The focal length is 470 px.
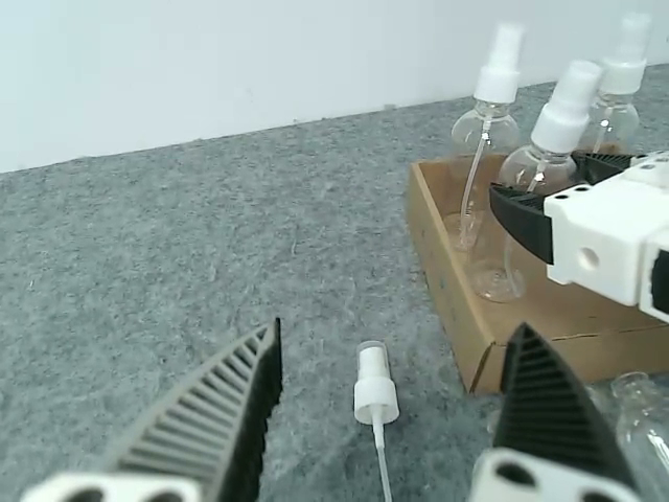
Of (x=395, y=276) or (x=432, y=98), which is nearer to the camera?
(x=395, y=276)

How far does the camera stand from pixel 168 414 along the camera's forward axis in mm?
90

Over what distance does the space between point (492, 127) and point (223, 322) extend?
216 mm

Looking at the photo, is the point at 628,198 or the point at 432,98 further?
the point at 432,98

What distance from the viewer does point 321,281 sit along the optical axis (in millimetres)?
340

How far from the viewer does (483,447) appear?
256mm

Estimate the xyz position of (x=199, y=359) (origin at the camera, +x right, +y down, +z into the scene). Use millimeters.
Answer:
(-84, 65, 295)

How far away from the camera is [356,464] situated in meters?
0.250

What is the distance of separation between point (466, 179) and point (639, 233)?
0.164 m

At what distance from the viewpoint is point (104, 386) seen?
11.13 inches

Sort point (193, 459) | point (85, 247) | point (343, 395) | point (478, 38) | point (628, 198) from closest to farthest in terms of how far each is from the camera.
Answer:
1. point (193, 459)
2. point (628, 198)
3. point (343, 395)
4. point (85, 247)
5. point (478, 38)

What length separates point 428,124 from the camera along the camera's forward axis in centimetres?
50.4

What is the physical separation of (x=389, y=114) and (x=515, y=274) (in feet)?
0.858

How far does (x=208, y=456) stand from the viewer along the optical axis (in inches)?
3.21

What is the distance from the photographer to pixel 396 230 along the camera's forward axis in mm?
380

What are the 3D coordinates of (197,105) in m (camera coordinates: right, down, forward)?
(-0.144, -0.158, 0.502)

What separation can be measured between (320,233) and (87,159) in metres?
0.261

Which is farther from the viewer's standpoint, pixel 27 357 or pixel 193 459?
pixel 27 357

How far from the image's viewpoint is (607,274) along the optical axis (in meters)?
0.190

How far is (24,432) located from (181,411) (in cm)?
23.7

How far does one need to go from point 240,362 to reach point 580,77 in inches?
8.57

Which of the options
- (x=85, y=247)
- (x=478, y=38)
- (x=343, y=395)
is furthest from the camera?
(x=478, y=38)

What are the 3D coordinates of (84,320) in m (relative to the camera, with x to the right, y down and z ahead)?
(-0.168, 0.045, 0.320)
